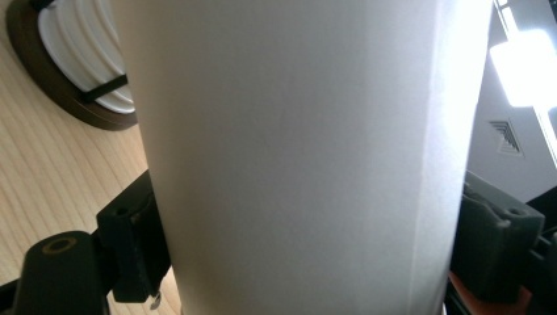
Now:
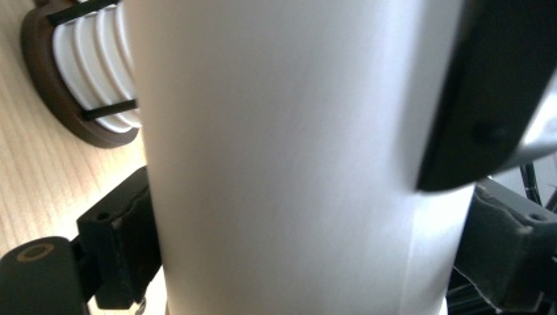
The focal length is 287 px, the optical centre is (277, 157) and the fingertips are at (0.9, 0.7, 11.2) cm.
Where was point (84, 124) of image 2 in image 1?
[85, 106]
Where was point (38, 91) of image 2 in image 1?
[34, 78]
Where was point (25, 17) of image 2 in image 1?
[9, 6]
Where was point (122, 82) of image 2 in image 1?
[112, 56]
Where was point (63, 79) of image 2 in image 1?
[55, 62]
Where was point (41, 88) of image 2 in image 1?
[34, 74]
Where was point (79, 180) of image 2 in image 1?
[89, 163]
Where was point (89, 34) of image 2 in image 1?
[71, 13]
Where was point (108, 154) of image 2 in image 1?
[117, 136]
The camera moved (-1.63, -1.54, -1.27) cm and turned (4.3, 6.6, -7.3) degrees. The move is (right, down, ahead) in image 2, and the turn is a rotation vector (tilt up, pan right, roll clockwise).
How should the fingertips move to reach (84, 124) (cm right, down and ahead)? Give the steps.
Same point in image 1: (85, 106)
Lens distortion: small
With the camera's turn undone = (85, 106) rotated by (-4.3, -6.6, 7.3) degrees = (44, 97)
Parallax in x = 44 - 84 = -40 px
Pixels from centre = 44 - 277 = -233 px
Depth = (focal length * move right - pixels from centre * move ahead) / parallax = (287 * (-1.63) - (-233) * (-1.27)) / (-40) = (-467.81 - 295.91) / (-40) = -763.72 / (-40) = 19.1 cm
Right of the camera: about -13.0 cm
Down from the camera: about -2.2 cm
Offset = (right, down, depth) - fingertips = (-13.0, -2.2, 19.1) - (0.9, 0.7, 11.2) = (-13.9, -2.9, 7.9) cm
Between the fingers? no
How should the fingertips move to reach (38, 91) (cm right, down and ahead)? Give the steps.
Same point in image 1: (34, 78)
Lens distortion: small
With the camera's turn undone = (34, 78) rotated by (-4.3, -6.6, 7.3) degrees = (-10, 58)
Parallax in x = -10 - 38 = -48 px
Pixels from centre = -10 - 277 = -287 px
Depth = (focal length * move right - pixels from centre * move ahead) / parallax = (287 * (-1.63) - (-287) * (-1.27)) / (-48) = (-467.81 - 364.49) / (-48) = -832.3 / (-48) = 17.3 cm
Right of the camera: about -14.6 cm
Down from the camera: about -4.0 cm
Offset = (right, down, depth) - fingertips = (-14.6, -4.0, 17.3) - (0.9, 0.7, 11.2) = (-15.5, -4.7, 6.1) cm
Between the fingers? no
